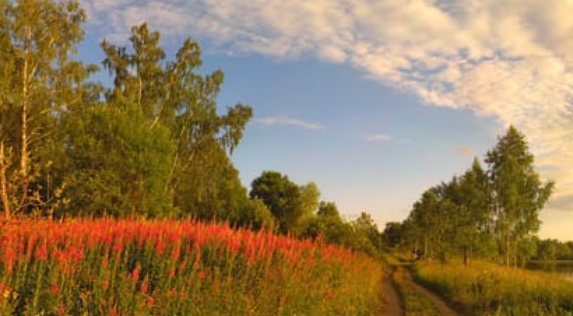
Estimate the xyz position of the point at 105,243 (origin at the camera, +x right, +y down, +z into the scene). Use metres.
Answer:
(-2.68, 1.27, 7.93)

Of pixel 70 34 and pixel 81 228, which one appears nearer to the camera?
pixel 81 228

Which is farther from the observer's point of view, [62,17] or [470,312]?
[62,17]

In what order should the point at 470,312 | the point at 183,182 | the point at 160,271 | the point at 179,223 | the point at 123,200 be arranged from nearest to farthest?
1. the point at 160,271
2. the point at 179,223
3. the point at 470,312
4. the point at 123,200
5. the point at 183,182

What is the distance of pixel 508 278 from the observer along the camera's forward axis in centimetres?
1746

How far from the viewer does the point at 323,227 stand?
29.2m

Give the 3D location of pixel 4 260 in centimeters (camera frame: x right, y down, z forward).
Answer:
(-336, 122, 648)

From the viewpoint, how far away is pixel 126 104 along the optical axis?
3165 centimetres

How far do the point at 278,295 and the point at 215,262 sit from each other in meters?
1.27

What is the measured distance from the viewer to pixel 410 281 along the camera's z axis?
24592 mm

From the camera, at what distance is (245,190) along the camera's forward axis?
49395 mm

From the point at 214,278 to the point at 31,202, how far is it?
329 centimetres

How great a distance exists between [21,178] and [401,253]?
52.8 m

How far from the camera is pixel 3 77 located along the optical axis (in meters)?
27.4

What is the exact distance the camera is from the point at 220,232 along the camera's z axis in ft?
33.2

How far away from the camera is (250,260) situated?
9.26 meters

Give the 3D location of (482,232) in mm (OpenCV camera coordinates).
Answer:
(16983, 6465, 43691)

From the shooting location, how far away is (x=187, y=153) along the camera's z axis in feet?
128

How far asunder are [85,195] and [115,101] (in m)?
9.42

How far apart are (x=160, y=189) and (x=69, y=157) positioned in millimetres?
5224

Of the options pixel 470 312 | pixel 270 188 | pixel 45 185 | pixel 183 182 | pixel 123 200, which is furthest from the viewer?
pixel 270 188

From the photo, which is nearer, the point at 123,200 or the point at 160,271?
the point at 160,271

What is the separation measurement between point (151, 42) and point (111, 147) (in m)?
9.81
